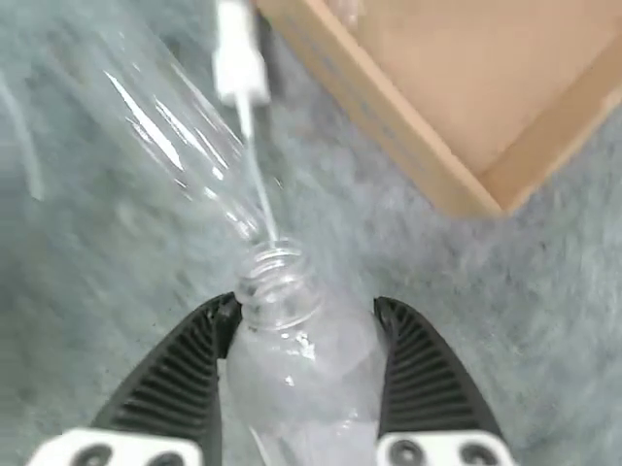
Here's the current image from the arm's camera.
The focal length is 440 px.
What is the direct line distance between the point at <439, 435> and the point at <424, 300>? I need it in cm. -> Roughly 15 cm.
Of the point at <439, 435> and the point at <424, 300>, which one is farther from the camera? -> The point at <424, 300>.
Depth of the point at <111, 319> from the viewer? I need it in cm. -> Roughly 21 cm.
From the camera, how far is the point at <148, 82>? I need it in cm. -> Roughly 22 cm.
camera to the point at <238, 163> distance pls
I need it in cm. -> Roughly 22 cm.
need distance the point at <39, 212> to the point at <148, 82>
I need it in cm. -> Roughly 8 cm.
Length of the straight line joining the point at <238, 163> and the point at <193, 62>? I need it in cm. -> Roughly 5 cm.
